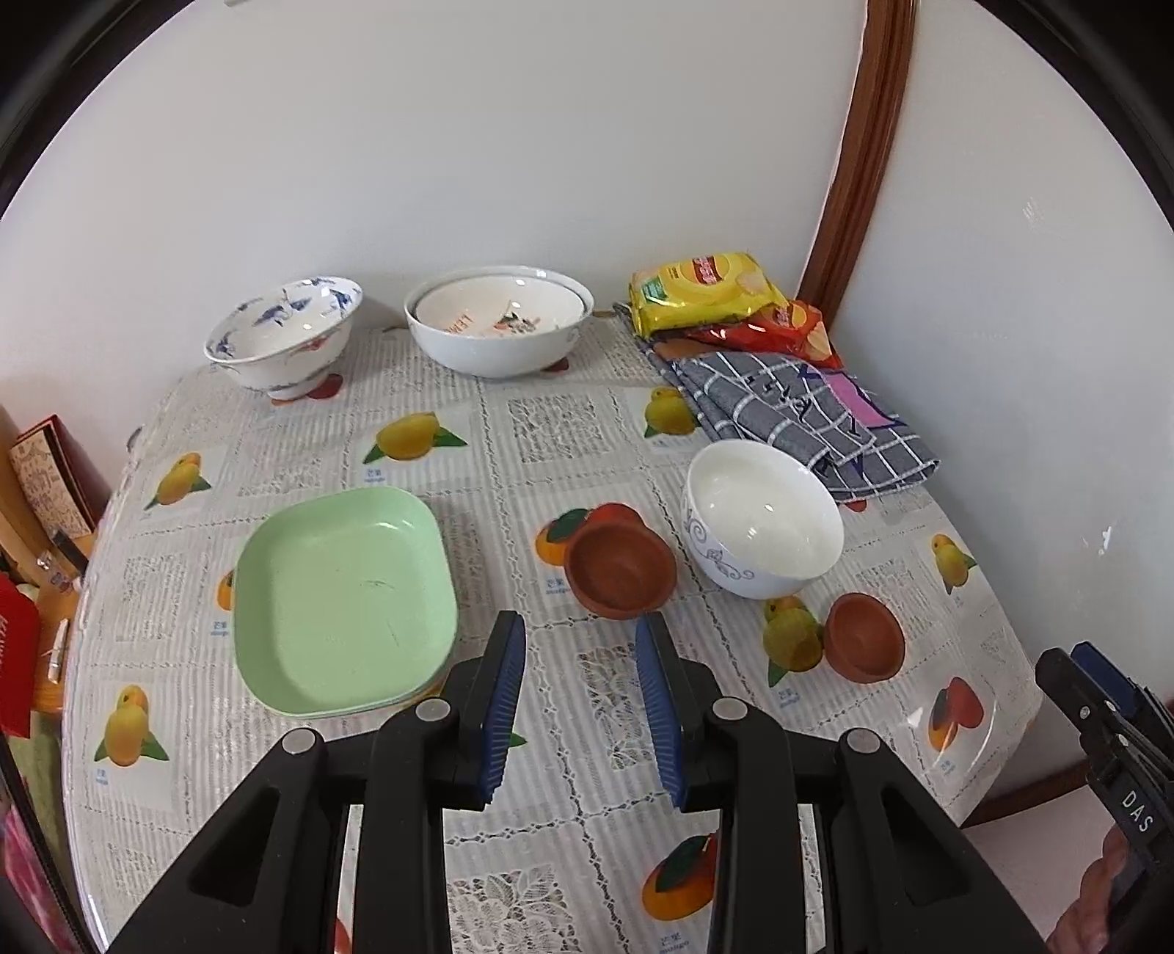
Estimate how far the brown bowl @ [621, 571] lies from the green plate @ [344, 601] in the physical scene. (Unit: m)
0.183 meters.
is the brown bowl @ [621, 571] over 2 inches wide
Yes.
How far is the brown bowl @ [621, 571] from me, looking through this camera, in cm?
29.9 centimeters.
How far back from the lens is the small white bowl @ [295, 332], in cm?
42.5 centimeters.
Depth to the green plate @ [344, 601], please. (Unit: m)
0.254 meters.
